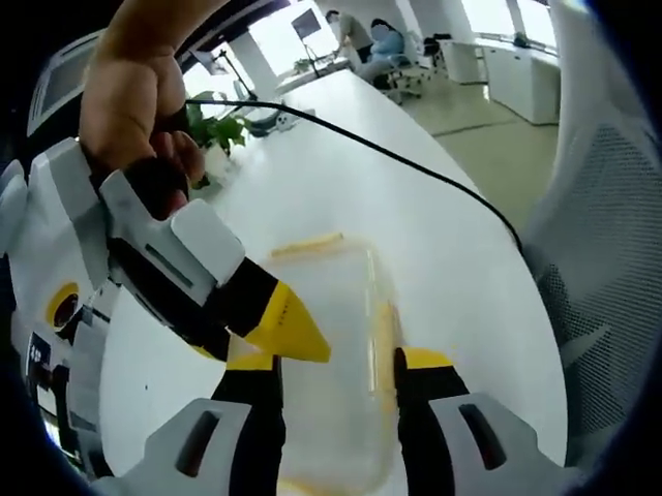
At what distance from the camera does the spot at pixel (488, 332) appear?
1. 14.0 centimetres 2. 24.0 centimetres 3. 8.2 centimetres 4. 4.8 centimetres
1. 14.0 centimetres
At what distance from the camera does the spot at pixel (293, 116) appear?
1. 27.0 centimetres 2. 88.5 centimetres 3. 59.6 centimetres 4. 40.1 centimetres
3. 59.6 centimetres
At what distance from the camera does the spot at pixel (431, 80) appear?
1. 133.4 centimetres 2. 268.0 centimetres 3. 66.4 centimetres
2. 268.0 centimetres
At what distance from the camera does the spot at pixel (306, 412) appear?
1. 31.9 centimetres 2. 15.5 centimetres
2. 15.5 centimetres
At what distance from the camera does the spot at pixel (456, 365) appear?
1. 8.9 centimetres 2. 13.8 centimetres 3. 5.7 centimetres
2. 13.8 centimetres
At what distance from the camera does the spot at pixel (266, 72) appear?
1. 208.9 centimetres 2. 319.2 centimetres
2. 319.2 centimetres
